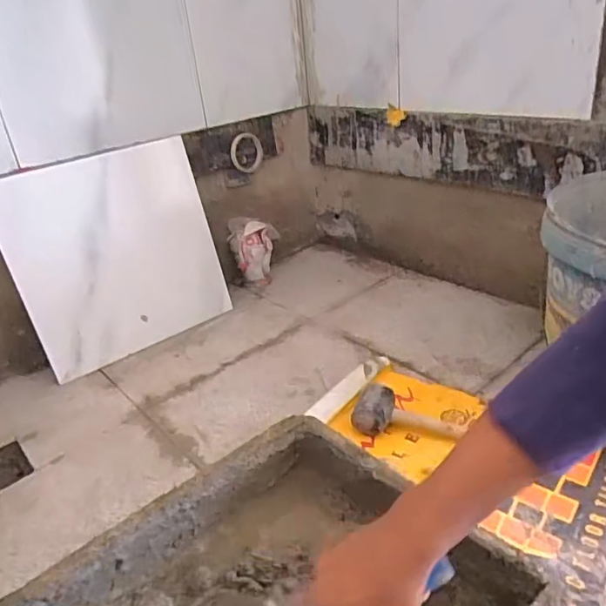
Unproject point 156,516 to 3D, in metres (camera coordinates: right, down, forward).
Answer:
(-0.168, 0.244, 0.604)

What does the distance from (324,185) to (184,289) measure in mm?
475

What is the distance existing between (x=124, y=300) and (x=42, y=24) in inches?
35.09

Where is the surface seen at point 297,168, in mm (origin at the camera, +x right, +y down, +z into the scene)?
(-15, -350, 1374)

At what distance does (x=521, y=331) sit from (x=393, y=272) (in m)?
0.375

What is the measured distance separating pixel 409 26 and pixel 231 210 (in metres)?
0.557

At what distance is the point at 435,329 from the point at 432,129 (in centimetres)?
40.4

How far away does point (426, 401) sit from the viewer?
0.861 metres

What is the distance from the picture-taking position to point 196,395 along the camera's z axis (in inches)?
38.00

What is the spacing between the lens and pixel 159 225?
3.830 ft

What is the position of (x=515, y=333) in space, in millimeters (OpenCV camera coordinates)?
(404, 57, 1003)

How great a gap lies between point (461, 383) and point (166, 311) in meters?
0.678

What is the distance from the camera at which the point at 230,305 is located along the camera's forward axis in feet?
4.192

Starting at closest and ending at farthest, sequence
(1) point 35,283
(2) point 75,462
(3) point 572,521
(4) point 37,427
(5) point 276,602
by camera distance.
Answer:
(5) point 276,602 < (3) point 572,521 < (2) point 75,462 < (4) point 37,427 < (1) point 35,283

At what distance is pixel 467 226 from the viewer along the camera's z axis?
1117 mm

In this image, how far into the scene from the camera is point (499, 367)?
3.064ft

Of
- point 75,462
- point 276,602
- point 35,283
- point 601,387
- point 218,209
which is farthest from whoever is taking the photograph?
point 218,209

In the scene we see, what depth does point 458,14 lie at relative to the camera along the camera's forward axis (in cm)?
106.7

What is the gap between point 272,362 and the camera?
3.412ft

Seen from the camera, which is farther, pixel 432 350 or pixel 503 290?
pixel 503 290

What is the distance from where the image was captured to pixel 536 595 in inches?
18.71

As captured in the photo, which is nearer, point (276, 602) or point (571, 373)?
point (571, 373)

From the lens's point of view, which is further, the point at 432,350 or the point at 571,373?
the point at 432,350
